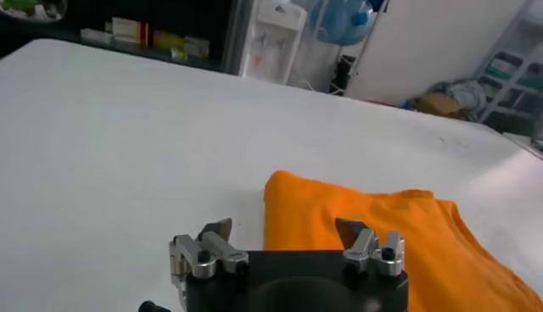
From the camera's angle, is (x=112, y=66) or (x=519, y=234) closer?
(x=519, y=234)

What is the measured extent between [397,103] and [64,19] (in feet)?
7.684

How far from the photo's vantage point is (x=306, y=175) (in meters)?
0.393

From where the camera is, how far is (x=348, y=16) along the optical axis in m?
1.454

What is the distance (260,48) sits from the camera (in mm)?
1495

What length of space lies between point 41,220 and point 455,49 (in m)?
2.673

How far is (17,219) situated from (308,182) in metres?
0.262

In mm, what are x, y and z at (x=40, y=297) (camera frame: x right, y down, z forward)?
(-157, 93, 188)

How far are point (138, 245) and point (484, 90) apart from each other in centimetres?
290.4

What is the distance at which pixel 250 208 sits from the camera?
0.310 m

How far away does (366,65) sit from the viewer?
2.077 m

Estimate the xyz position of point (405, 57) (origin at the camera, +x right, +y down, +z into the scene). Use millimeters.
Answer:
(1007, -779, 2100)

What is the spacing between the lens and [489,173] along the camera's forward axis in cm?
58.5

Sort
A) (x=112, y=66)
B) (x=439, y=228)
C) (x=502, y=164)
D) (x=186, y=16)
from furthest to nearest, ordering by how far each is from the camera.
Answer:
(x=186, y=16) → (x=502, y=164) → (x=112, y=66) → (x=439, y=228)

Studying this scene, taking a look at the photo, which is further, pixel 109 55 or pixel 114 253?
pixel 109 55

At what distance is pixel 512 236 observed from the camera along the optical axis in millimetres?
413

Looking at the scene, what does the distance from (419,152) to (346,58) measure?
1.514 m

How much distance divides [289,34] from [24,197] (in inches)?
56.92

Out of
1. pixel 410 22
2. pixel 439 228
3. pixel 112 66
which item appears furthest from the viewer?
pixel 410 22

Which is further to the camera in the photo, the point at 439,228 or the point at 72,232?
the point at 439,228

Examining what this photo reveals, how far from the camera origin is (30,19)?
1.281 metres

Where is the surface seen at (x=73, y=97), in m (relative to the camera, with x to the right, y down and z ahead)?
(-0.276, -0.088, 0.386)

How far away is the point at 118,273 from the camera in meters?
0.215
